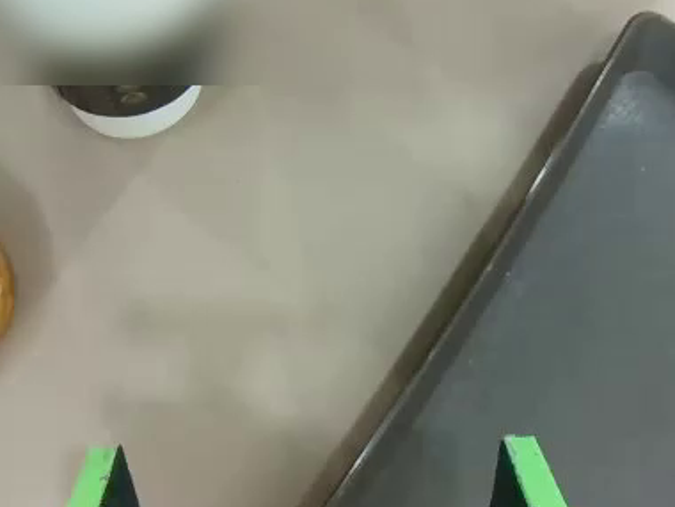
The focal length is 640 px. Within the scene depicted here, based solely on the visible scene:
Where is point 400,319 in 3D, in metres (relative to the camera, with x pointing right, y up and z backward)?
(0.026, -0.027, -0.263)

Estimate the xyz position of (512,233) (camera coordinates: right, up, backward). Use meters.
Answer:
(0.071, 0.008, -0.255)

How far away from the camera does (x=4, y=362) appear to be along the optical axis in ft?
0.757

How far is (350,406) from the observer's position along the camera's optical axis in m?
0.254

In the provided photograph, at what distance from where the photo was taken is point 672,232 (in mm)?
294

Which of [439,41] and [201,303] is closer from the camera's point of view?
[201,303]

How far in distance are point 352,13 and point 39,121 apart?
0.480 feet

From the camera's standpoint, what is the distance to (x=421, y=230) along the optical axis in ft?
0.890

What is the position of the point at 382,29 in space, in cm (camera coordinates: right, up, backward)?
(2.0, 10.3, -28.3)

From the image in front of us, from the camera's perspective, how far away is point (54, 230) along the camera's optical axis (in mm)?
243

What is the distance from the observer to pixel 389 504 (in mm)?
248

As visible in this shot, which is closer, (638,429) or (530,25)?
(638,429)

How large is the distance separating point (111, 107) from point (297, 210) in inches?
3.45

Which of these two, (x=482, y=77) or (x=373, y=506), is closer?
(x=373, y=506)

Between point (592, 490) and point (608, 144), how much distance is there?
165 mm

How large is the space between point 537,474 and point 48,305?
198 mm

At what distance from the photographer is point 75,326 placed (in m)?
0.239

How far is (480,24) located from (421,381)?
0.562 feet

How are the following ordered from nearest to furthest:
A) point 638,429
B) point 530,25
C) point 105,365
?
point 105,365 < point 638,429 < point 530,25

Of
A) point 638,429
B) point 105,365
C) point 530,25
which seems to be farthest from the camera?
point 530,25

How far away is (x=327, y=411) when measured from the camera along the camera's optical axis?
252 mm

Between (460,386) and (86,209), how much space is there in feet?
0.557

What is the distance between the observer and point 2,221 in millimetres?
239
